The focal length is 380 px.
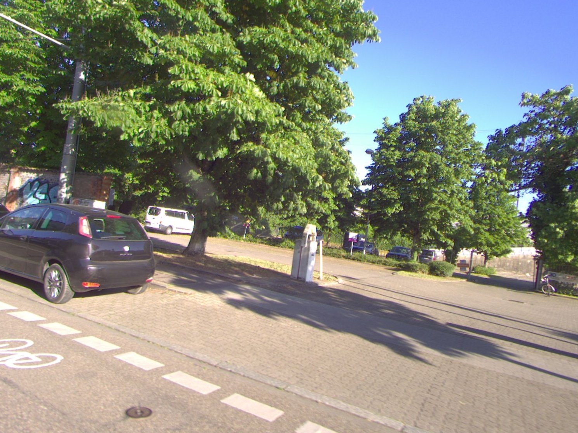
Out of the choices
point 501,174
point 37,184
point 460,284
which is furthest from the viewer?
point 501,174

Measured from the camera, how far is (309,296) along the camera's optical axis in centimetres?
861

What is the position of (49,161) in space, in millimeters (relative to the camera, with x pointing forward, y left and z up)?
(13116, 8258, 1822)

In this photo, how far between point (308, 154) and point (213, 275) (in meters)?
3.83

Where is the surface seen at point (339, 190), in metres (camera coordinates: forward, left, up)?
(10.83, -1.42, 0.70)

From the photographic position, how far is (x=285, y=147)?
999 cm

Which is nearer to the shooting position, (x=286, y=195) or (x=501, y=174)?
(x=286, y=195)

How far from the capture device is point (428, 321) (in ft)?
26.0

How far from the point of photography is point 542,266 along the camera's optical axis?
2393 cm

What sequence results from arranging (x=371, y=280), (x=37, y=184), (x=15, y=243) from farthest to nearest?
(x=371, y=280), (x=37, y=184), (x=15, y=243)

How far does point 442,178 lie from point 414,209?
8.39 ft

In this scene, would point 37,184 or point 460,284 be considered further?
point 460,284

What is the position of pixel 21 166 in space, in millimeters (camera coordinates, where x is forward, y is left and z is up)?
(13735, 9655, 1739)

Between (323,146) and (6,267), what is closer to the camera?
(6,267)

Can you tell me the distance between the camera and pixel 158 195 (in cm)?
3663

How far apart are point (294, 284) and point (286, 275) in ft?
5.32

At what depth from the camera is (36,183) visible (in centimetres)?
1297

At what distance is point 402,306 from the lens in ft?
30.6

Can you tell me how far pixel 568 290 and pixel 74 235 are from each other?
26599mm

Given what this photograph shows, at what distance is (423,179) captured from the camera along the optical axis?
24719 mm

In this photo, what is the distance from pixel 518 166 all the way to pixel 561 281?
9.12 meters

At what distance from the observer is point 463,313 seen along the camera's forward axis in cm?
970

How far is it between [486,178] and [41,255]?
2568cm
